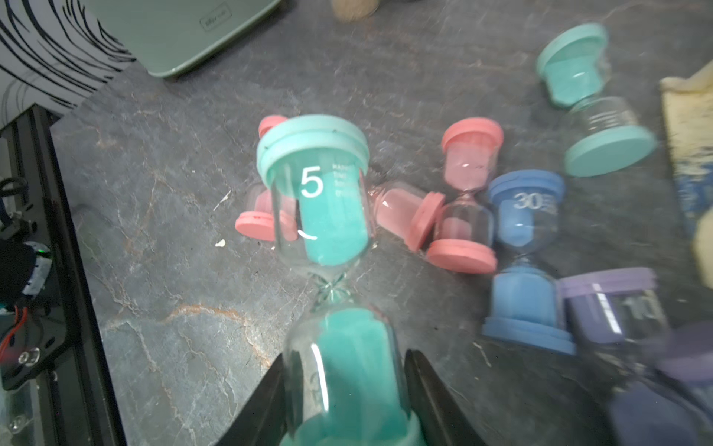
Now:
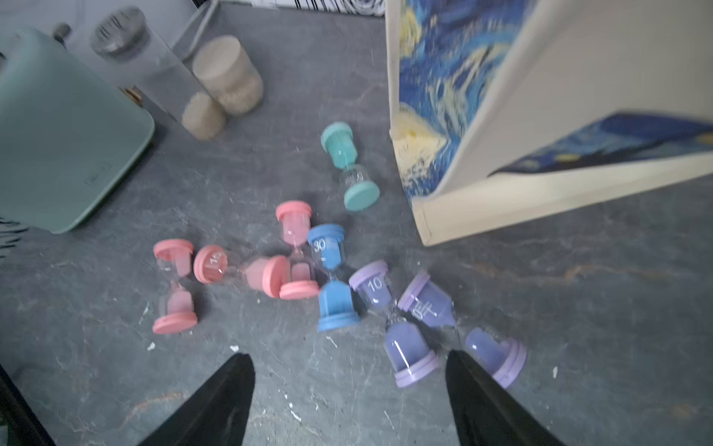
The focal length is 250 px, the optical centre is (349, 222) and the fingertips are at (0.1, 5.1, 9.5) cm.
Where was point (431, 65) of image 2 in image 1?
out of view
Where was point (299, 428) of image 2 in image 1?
out of view
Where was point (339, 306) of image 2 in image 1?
[534, 311]
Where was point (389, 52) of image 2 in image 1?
out of view
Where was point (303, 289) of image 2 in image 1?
[469, 255]
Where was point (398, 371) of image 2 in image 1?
out of view
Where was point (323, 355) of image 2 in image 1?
[463, 367]
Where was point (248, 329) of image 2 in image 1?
[352, 277]
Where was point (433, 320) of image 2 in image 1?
out of view
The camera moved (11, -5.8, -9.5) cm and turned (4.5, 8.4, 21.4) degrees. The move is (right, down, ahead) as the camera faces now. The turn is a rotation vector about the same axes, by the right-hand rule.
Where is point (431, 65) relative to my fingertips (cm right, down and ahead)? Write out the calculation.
In image 1: out of view, so can't triangulate
Estimated depth ≈ 18.0 cm
Right of the camera ≈ 5.9 cm
Down from the camera ≈ -10.5 cm
From the fingertips = (right, down, depth) − fingertips = (5.9, -10.5, 18.0) − (0.1, 5.1, 9.5) = (5.8, -15.6, 8.5) cm
Between the fingers? no
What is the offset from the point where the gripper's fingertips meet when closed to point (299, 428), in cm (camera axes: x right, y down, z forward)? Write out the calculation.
In image 1: out of view, so can't triangulate
Estimated depth ≈ 24.9 cm
Right of the camera ≈ -5.0 cm
Down from the camera ≈ 19.2 cm
From the fingertips = (right, down, depth) − fingertips = (-5.0, 19.2, 24.9) − (0.1, 5.1, 9.5) = (-5.1, 14.1, 15.4) cm
Between the fingers? no
